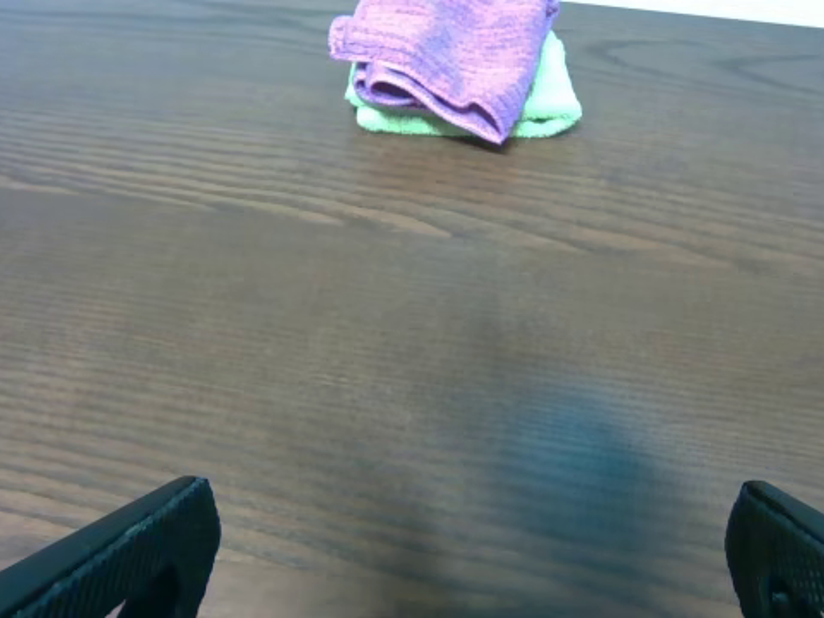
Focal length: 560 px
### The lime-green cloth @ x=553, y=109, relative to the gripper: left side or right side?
right

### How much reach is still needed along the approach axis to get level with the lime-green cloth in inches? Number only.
12.4

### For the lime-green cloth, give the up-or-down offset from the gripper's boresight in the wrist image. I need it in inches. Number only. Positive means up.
+1.2

